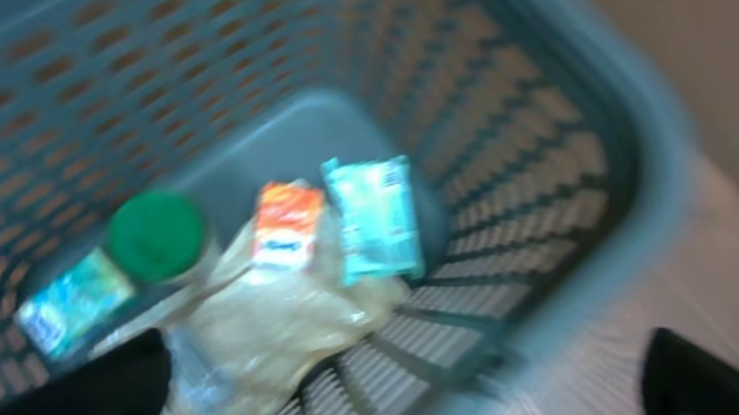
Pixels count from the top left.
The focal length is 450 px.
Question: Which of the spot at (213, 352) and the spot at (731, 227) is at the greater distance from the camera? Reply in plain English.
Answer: It's the spot at (731, 227).

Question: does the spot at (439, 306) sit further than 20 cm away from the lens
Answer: yes

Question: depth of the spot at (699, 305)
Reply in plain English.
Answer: About 49.5 cm from the camera.

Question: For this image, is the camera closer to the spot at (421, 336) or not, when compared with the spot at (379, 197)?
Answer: yes

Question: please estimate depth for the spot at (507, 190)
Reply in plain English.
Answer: It's about 34.7 cm away.

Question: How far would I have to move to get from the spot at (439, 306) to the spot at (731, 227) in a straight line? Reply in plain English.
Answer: I get 43.8 cm.

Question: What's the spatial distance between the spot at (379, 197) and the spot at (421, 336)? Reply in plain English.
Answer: My estimate is 16.8 cm.

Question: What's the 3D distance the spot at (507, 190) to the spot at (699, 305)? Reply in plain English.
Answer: Around 32.9 cm, point to point.

